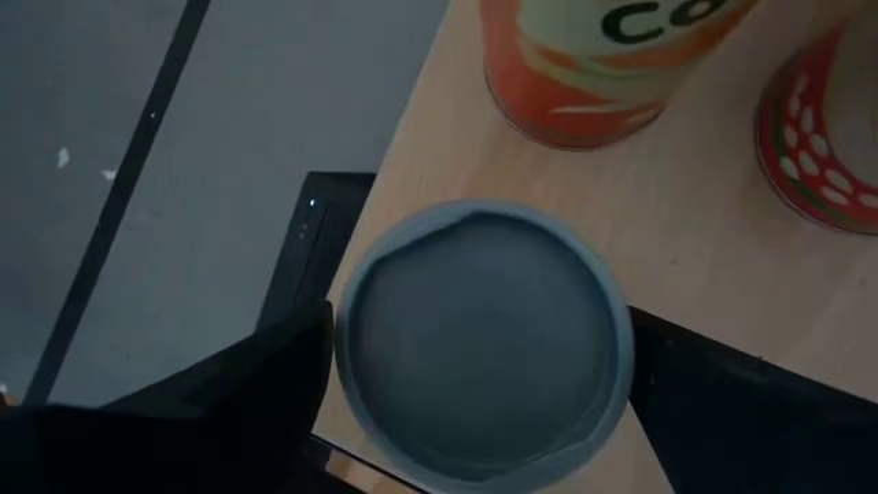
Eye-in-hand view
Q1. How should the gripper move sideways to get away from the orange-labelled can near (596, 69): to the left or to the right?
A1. left

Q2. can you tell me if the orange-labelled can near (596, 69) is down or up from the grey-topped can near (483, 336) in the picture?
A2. up

